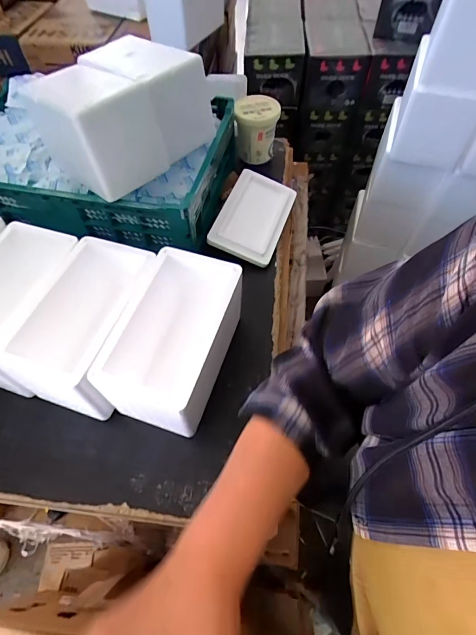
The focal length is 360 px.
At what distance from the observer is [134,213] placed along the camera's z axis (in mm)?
676

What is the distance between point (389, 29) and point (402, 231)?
0.619 meters

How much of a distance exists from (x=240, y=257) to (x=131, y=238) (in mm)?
235

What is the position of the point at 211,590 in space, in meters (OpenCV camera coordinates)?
(-0.017, 0.179, 0.243)

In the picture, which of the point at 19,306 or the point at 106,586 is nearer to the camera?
the point at 19,306

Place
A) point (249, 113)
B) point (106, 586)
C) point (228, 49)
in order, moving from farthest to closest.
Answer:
point (228, 49)
point (249, 113)
point (106, 586)

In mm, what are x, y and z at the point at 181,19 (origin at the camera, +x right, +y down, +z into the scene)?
(-159, -832, 986)

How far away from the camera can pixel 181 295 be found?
613 mm

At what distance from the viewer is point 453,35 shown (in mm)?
593

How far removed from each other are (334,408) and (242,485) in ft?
0.332

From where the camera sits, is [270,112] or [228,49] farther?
[228,49]

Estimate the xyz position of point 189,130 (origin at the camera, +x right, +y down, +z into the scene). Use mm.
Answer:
(-105, -400, 762)

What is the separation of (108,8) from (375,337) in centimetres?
136.0

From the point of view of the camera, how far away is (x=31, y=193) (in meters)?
0.683

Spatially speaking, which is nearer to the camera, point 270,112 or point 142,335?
point 142,335

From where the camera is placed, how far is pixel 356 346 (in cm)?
29.9

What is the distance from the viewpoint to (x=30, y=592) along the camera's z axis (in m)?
1.140

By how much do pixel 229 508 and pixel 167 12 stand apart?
46.35 inches

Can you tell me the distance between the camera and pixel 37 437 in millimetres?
586

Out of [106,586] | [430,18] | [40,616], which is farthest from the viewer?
[430,18]

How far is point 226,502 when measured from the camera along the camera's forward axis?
28.5 centimetres

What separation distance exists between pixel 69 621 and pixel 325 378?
1.757 ft

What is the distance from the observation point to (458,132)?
0.738m
